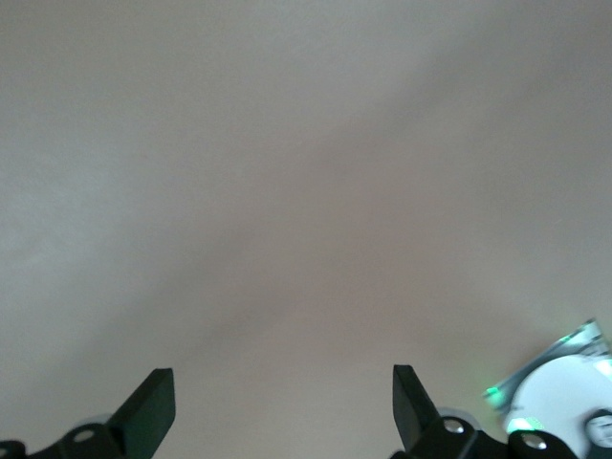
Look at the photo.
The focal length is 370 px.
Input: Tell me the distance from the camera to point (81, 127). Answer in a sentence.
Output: I'd say 349 mm.
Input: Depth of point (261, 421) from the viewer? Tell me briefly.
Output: 493 mm.
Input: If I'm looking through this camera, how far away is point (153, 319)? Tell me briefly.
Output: Looks like 421 mm.
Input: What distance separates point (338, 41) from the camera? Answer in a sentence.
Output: Its depth is about 364 mm.
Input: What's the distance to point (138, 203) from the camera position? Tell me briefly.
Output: Somewhere near 380 mm.
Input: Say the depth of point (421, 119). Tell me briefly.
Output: About 402 mm from the camera.
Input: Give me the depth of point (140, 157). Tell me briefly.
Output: Maybe 366 mm.
